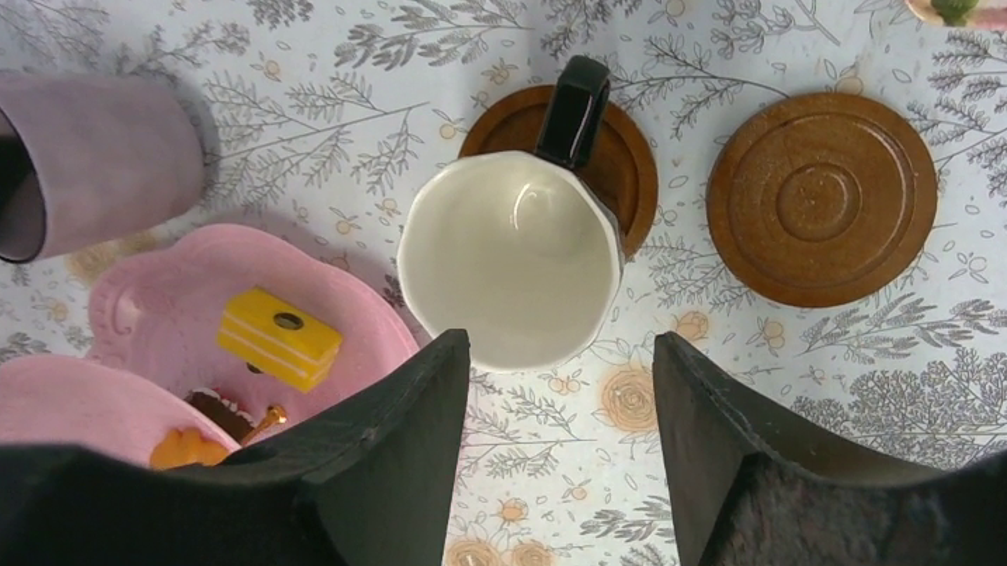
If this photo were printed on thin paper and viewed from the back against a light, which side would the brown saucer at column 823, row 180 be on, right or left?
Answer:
Left
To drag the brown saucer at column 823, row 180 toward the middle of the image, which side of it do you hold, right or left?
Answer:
Left
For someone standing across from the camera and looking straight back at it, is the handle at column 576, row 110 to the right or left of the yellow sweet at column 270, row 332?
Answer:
Left
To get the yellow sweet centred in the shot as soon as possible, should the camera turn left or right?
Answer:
Left
